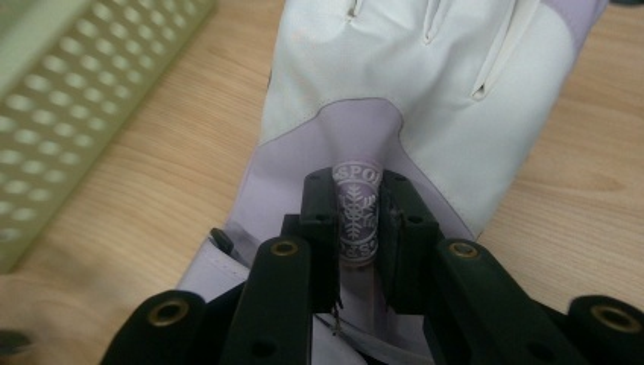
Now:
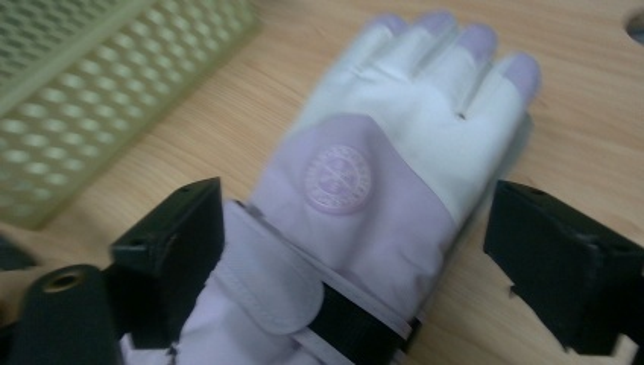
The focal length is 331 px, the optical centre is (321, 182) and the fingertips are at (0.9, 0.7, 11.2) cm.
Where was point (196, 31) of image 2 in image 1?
[162, 7]
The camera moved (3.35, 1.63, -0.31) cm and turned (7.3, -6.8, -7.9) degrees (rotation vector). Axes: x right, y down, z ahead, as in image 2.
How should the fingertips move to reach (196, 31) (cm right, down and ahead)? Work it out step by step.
In image 1: (162, 7)
Lens distortion: small
With the camera's turn undone = (162, 7) rotated by (-7.3, 6.8, 7.9) degrees = (235, 48)
Disparity in x = 235 − 196 = 39 px
Pixels from centre = 235 − 321 = -86 px
Depth = (focal length × move right − pixels from centre × move ahead) ÷ disparity = (331 × 3.35 − (-86) × (-0.31)) ÷ 39 = (1108.85 − 26.66) ÷ 39 = 1082.19 ÷ 39 = 27.7 cm
Right of the camera = (x − centre x) × depth ÷ focal length = (196 − 321) × 27.7 ÷ 331 = -10.5 cm
Down from the camera = (y − centre y) × depth ÷ focal length = (31 − 182) × 27.7 ÷ 331 = -12.6 cm
From the fingertips = (right, down, depth) − fingertips = (-10.5, -12.6, 27.7) − (0.9, 0.7, 11.2) = (-11.4, -13.3, 16.5) cm
Between the fingers? no
